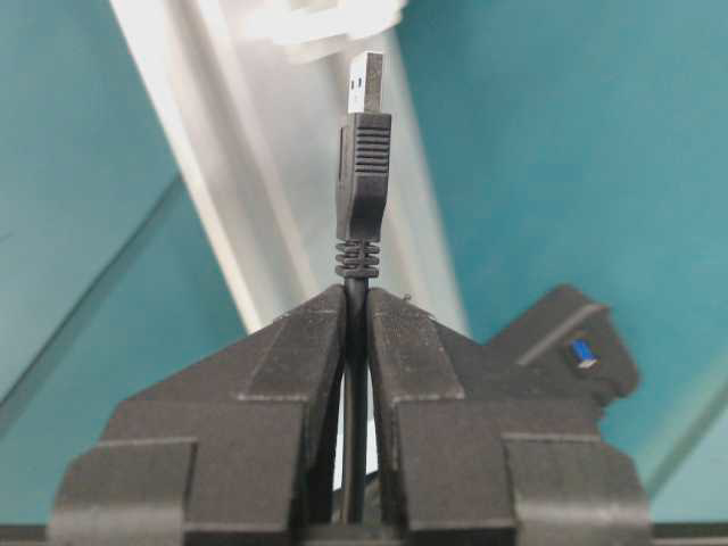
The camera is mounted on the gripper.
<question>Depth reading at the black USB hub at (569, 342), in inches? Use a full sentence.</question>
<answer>The camera is separated from the black USB hub at (569, 342) by 9.8 inches.</answer>
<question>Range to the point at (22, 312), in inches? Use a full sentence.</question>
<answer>From where the picture was taken, the point at (22, 312) is about 8.3 inches away.</answer>
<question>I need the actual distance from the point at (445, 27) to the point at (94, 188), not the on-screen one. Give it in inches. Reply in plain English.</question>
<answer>Straight-line distance, the point at (445, 27) to the point at (94, 188): 4.4 inches.</answer>
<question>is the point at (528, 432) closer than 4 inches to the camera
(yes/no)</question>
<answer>Yes.</answer>
